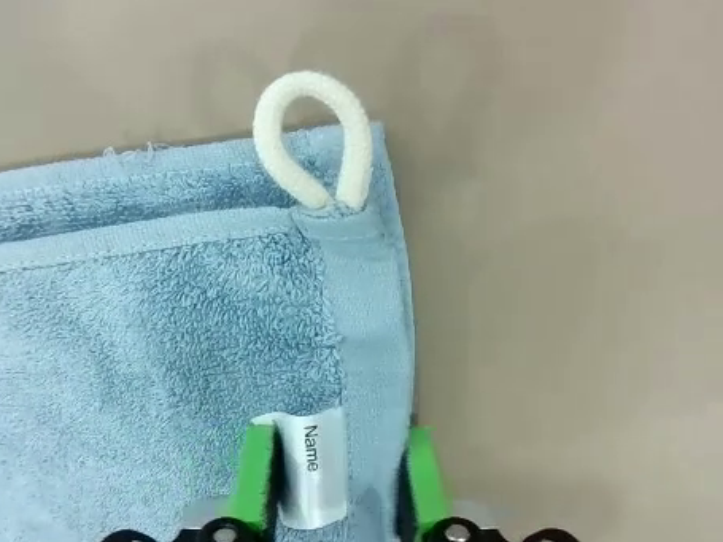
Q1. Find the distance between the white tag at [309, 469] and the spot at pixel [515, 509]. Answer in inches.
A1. 2.8 in.

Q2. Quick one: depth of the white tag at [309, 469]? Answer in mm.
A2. 134 mm.

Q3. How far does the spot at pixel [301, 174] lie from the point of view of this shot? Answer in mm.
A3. 125 mm.

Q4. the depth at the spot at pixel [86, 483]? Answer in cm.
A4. 15.1 cm.

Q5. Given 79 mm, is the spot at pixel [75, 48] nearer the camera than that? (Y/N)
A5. N.

